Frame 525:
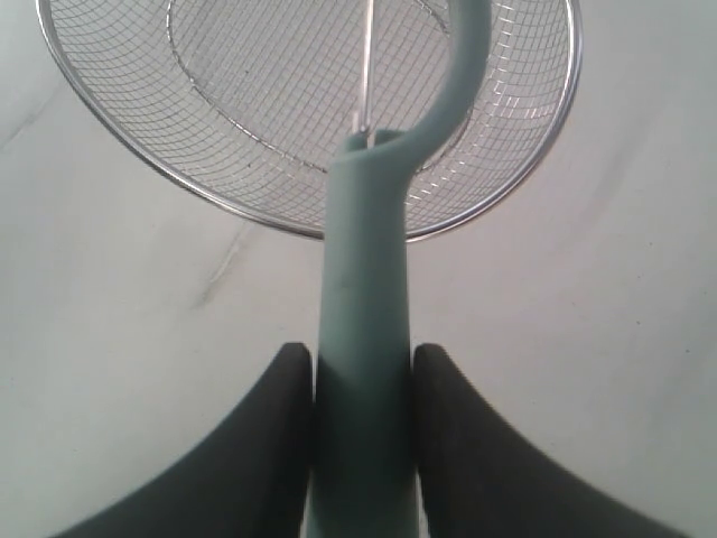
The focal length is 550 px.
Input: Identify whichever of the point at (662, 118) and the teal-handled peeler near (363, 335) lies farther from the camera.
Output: the point at (662, 118)
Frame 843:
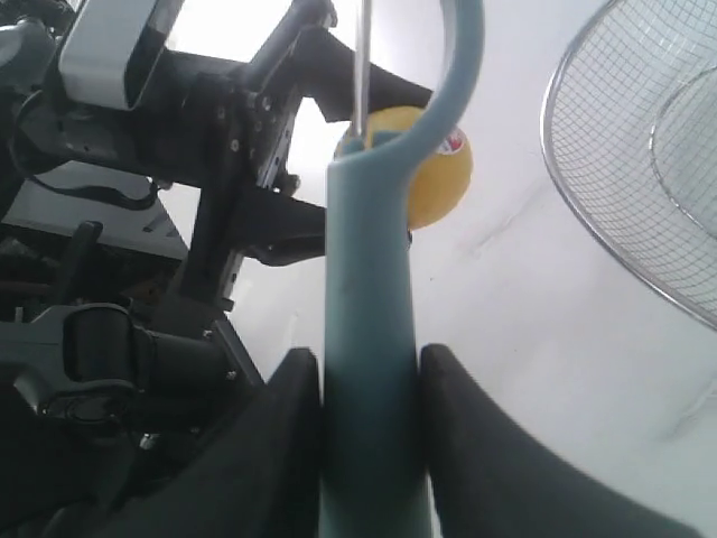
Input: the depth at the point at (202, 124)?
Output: roughly 256 millimeters
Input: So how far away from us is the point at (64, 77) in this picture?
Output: roughly 227 millimeters
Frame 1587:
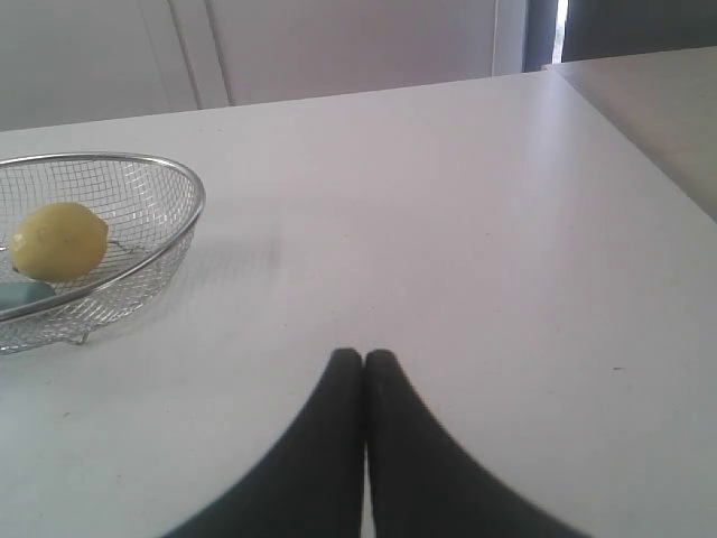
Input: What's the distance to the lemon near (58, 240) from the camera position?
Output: roughly 405 millimeters
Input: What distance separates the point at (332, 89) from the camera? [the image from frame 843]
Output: roughly 277 millimeters
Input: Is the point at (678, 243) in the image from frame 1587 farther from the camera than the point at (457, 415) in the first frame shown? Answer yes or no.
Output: yes
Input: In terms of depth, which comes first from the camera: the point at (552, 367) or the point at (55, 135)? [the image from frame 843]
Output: the point at (55, 135)
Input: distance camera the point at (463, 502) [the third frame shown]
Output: roughly 63 millimeters
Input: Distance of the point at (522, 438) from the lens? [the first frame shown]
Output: roughly 79 millimeters
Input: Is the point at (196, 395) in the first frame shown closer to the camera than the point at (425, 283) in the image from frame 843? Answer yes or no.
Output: yes
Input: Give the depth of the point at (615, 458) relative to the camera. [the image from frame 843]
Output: roughly 324 millimeters
